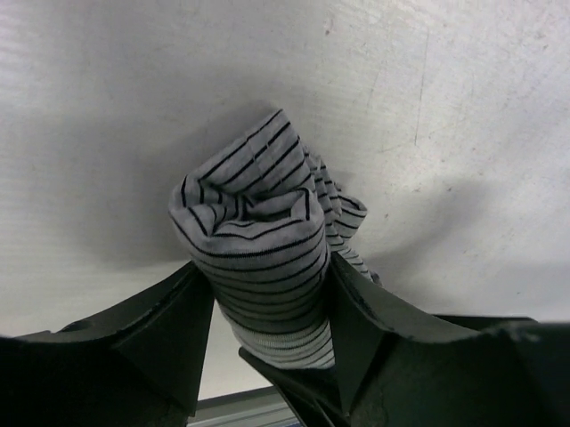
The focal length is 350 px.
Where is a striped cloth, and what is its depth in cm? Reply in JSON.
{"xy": [260, 215], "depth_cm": 11.9}
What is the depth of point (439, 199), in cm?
19.4
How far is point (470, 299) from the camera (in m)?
0.309
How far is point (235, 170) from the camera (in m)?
0.114
